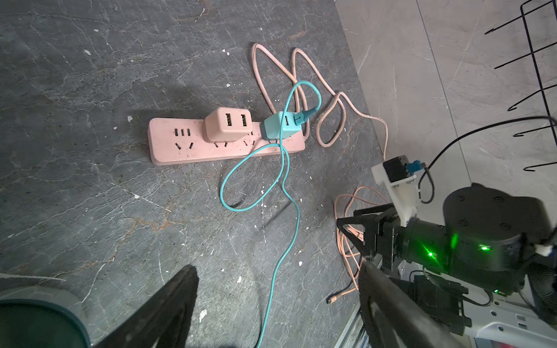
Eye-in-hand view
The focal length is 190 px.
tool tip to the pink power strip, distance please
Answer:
Approx. 17.1 cm
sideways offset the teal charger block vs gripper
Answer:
Left: 0.8 cm
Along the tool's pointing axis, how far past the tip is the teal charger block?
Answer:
Approx. 19.5 cm
